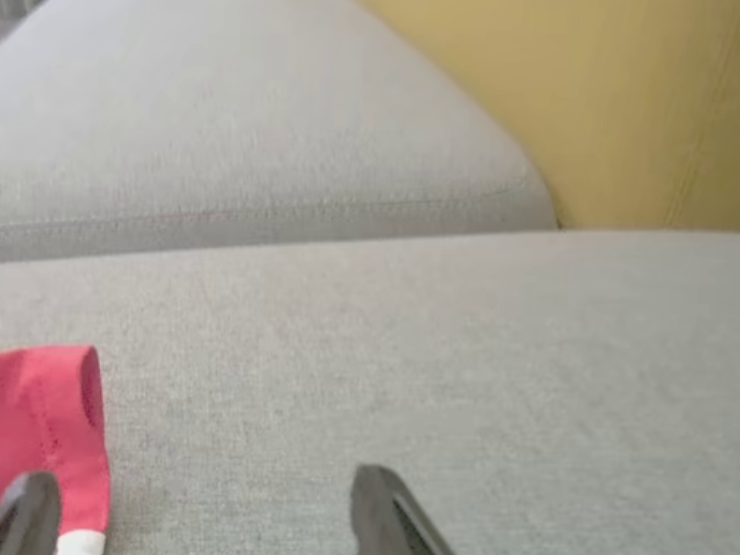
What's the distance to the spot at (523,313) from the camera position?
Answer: It's 0.312 m away.
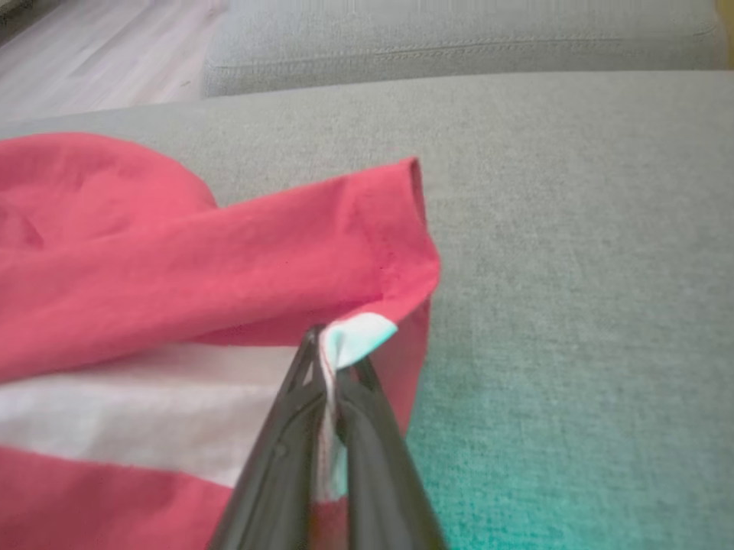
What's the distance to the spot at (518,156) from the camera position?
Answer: It's 0.177 m away.
